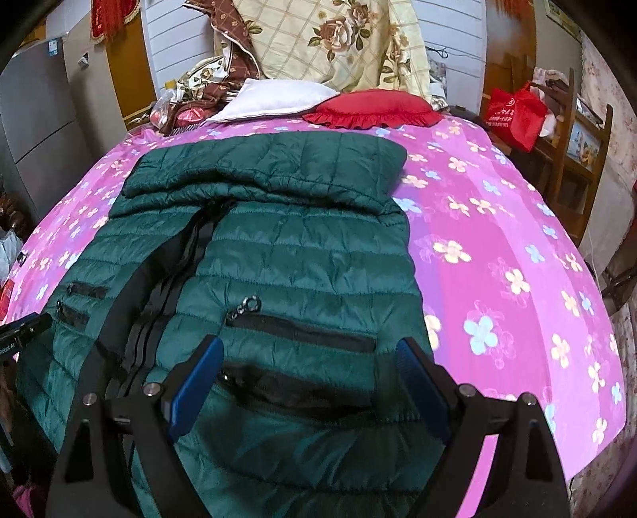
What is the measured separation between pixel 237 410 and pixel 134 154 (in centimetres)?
95.5

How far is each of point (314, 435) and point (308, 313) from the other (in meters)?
0.086

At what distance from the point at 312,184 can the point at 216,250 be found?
11.8cm

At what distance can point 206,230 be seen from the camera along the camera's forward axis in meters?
0.244

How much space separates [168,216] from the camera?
280 millimetres

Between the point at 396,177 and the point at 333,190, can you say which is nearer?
the point at 333,190

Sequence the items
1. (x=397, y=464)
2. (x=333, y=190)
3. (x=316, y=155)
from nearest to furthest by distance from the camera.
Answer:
(x=397, y=464) → (x=333, y=190) → (x=316, y=155)

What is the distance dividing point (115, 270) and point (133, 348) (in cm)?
12.7

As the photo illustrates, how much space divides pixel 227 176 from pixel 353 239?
0.163m

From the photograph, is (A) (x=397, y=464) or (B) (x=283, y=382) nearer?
(A) (x=397, y=464)

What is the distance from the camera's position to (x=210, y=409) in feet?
0.411

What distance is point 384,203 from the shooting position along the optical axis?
24.3 cm

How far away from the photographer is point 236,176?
25.5 centimetres

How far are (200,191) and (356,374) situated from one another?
0.870 ft

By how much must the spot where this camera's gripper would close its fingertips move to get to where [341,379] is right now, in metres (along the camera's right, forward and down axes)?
(0.020, 0.012, 0.030)

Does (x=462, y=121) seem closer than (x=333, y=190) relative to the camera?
No

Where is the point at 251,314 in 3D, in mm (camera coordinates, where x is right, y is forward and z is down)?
(-41, 174, 31)

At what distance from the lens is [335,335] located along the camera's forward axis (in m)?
0.163

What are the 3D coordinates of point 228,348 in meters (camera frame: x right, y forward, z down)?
(-0.055, 0.158, 0.053)

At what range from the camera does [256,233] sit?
0.237 metres

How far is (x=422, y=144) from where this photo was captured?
1.491 feet

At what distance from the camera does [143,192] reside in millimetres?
289

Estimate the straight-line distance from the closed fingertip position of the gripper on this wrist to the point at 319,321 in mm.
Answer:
43

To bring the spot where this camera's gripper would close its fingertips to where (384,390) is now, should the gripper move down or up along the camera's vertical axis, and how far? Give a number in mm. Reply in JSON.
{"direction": "down", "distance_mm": 36}

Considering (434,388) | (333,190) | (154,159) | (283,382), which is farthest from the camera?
(154,159)

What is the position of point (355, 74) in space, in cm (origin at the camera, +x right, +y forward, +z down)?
(20.3, 76.2, -83.1)

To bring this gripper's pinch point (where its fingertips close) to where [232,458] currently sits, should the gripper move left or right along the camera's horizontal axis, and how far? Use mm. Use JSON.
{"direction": "left", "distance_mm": 44}
